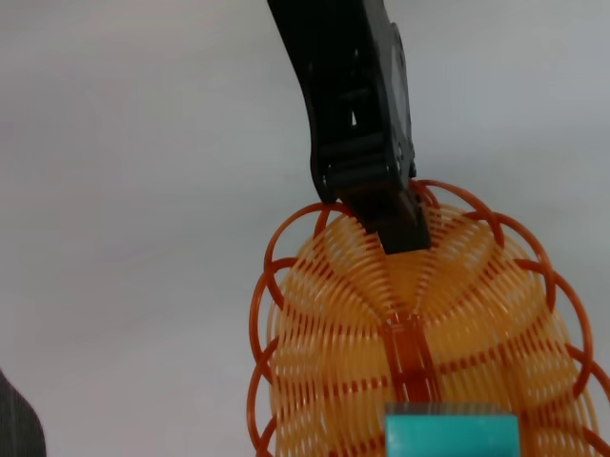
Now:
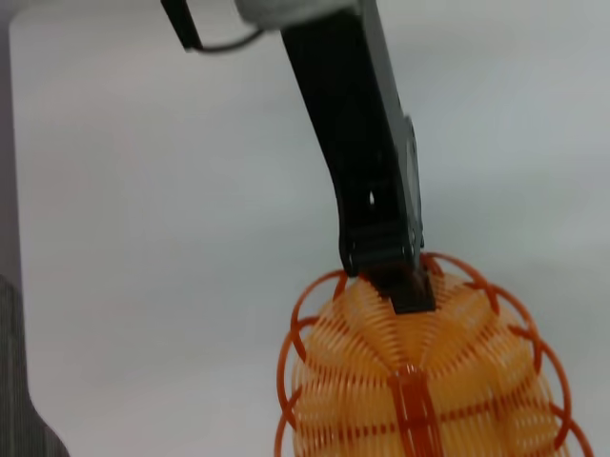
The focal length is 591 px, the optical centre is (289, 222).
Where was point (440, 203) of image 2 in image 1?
[439, 141]
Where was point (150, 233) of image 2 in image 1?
[123, 185]
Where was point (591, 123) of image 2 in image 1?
[604, 48]
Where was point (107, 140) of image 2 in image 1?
[75, 86]
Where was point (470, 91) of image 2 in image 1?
[471, 17]
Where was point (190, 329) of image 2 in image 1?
[168, 286]
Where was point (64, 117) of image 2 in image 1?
[29, 63]
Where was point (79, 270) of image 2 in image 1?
[49, 226]
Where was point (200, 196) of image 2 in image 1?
[177, 143]
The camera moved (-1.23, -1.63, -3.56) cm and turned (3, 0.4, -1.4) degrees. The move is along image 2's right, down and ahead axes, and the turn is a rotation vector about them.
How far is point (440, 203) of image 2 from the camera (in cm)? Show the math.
Same point in image 1: (439, 141)
Lens distortion: small
Corrected for the turn = (439, 141) rotated by (-3, -0.4, 1.4) degrees = (435, 176)
Parallax in y = 176 - 203 = -27 px
Pixels from centre = 176 - 222 = -46 px
Depth = (focal length * move down - pixels from centre * move ahead) / parallax = (591 * (-1.63) - (-46) * (-3.56)) / (-27) = (-963.33 - 163.76) / (-27) = -1127.09 / (-27) = 41.7 cm
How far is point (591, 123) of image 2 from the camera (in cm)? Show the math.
Same point in image 1: (604, 48)
Lens distortion: small
Corrected for the turn = (604, 48) rotated by (-3, -0.4, 1.4) degrees = (598, 89)
Parallax in y = 89 - 123 = -34 px
Pixels from centre = 89 - 222 = -133 px
Depth = (focal length * move down - pixels from centre * move ahead) / parallax = (591 * (-1.63) - (-133) * (-3.56)) / (-34) = (-963.33 - 473.48) / (-34) = -1436.81 / (-34) = 42.3 cm
